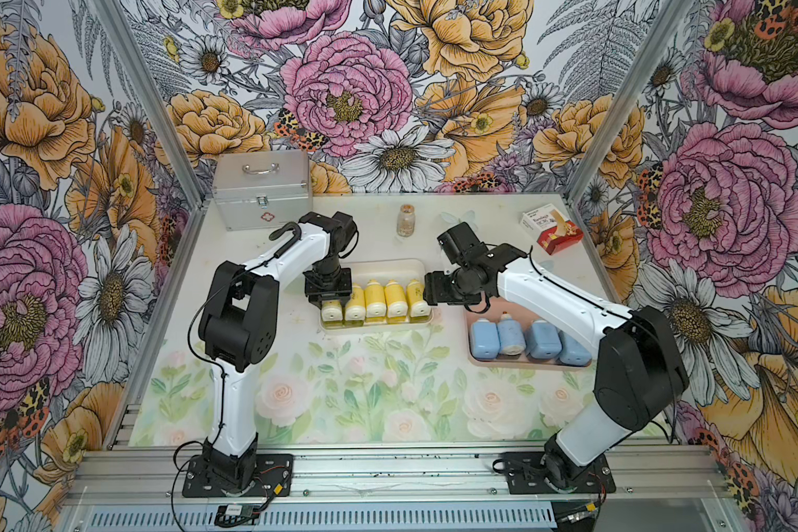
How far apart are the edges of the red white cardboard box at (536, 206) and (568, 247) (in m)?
0.145
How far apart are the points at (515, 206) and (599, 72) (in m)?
0.414
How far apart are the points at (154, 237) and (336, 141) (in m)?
0.551
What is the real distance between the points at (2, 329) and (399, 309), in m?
0.704
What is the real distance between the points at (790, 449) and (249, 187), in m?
1.185
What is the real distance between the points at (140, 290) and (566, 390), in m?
1.020
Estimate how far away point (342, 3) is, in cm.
85.3
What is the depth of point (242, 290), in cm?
58.3
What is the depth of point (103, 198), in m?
0.836
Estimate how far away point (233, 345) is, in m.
0.543
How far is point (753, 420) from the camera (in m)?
0.696
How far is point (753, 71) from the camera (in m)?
0.689
